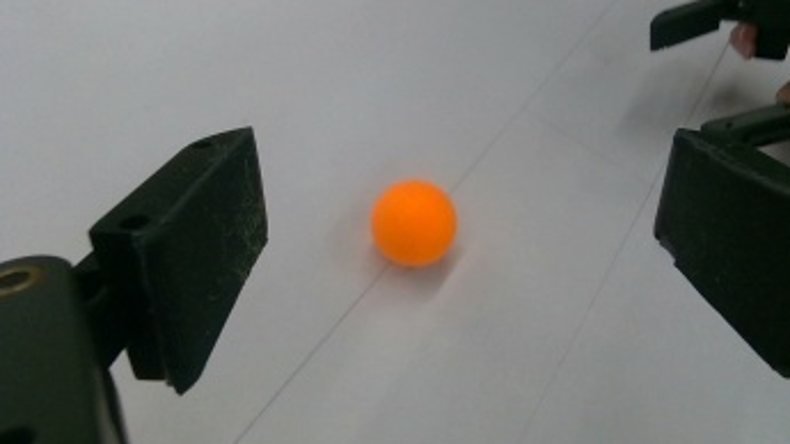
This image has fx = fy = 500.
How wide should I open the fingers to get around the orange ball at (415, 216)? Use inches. Roughly 1.5in.
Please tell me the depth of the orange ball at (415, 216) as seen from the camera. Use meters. Roughly 0.217m.
